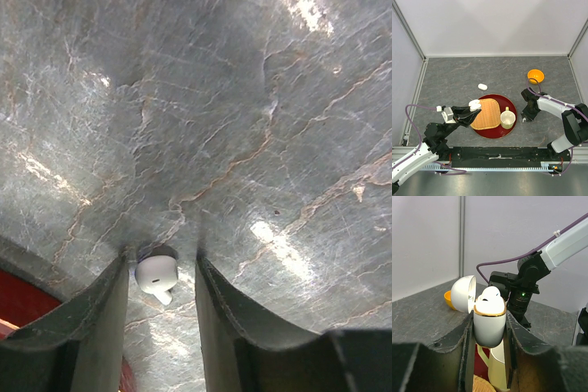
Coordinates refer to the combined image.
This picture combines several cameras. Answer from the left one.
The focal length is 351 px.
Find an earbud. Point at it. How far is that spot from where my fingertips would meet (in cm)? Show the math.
Where the fingertips would meet: pixel (161, 264), depth ≈ 14.9 cm
Earbud: pixel (156, 271), depth ≈ 14.1 cm
Ahead = object depth - fingertip depth = 14.1 - 14.9 = -0.8 cm
Right of the fingertips ≈ -0.2 cm
Down from the fingertips ≈ 0.2 cm
Total distance = √(ahead² + right² + down²) = √((-0.8)² + (-0.2)² + 0.2²) = 0.8 cm
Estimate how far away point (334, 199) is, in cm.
12.4
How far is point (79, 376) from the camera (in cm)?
6.3
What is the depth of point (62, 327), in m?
0.077
